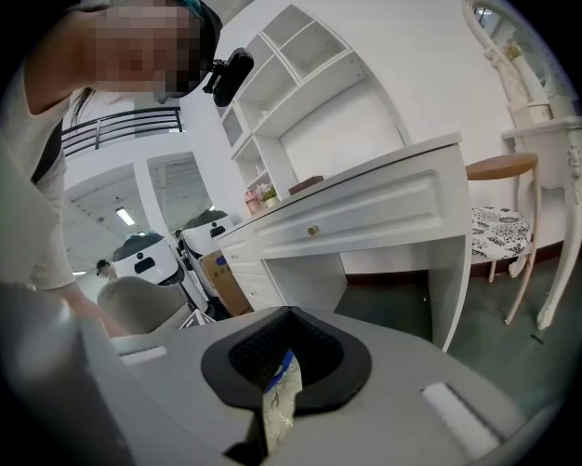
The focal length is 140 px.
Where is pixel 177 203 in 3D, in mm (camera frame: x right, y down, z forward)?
(-3513, -926, 3593)

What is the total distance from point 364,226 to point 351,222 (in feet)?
0.088

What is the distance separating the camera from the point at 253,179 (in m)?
1.032

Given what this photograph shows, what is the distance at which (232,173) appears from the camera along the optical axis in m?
1.410

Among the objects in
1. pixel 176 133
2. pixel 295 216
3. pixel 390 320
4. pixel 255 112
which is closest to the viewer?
pixel 295 216

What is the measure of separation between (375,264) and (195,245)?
5.154ft

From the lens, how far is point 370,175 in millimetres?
215

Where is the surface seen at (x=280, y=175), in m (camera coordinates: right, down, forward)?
(-0.069, -0.375, 0.871)

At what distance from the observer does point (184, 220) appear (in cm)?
456.7

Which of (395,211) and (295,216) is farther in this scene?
(295,216)

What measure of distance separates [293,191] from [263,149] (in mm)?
330

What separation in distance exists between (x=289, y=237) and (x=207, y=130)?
1997mm

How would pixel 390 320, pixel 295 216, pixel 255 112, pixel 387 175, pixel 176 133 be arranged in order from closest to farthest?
pixel 387 175, pixel 295 216, pixel 390 320, pixel 255 112, pixel 176 133

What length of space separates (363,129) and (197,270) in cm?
182.7

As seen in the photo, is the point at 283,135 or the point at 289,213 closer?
the point at 289,213

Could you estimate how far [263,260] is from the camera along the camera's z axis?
21.83 inches

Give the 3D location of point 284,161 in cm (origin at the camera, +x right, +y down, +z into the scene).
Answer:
(-4.9, -50.4, 92.4)

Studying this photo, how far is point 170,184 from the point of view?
2.556 m

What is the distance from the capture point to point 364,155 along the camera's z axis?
658 mm

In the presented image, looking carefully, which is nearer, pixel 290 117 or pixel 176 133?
pixel 290 117

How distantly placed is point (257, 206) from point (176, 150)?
2191 millimetres

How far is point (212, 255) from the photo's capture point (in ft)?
3.217

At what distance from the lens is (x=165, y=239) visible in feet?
3.256
